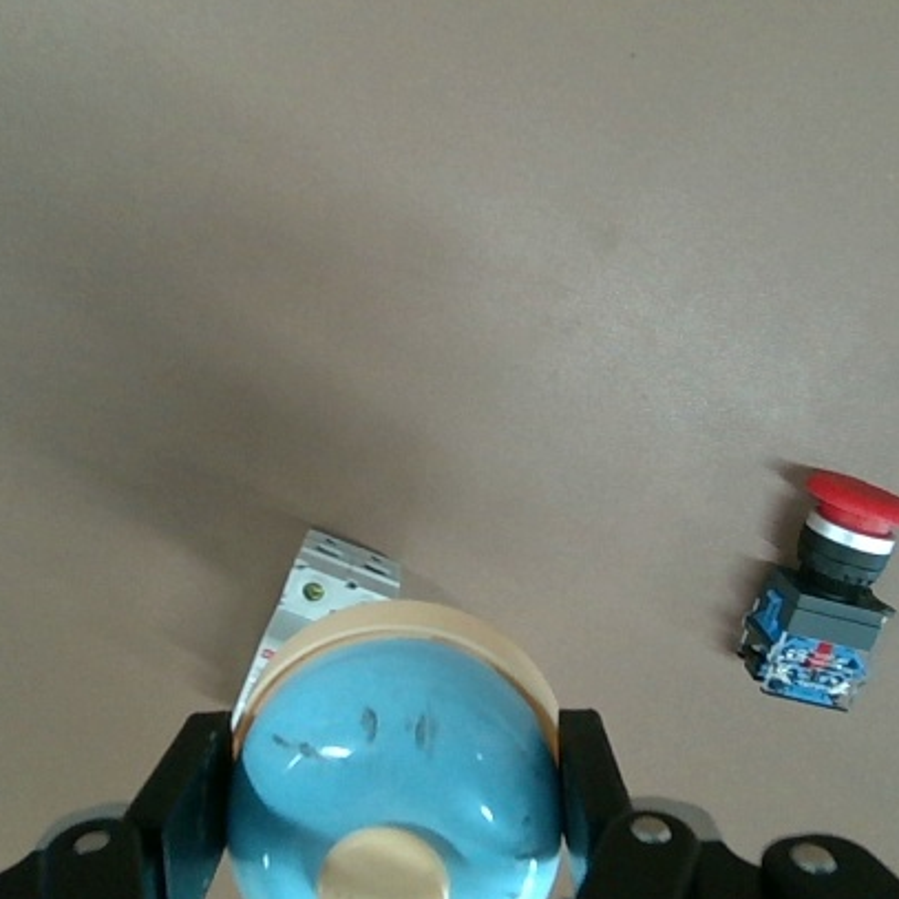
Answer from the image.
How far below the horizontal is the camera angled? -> 78 deg
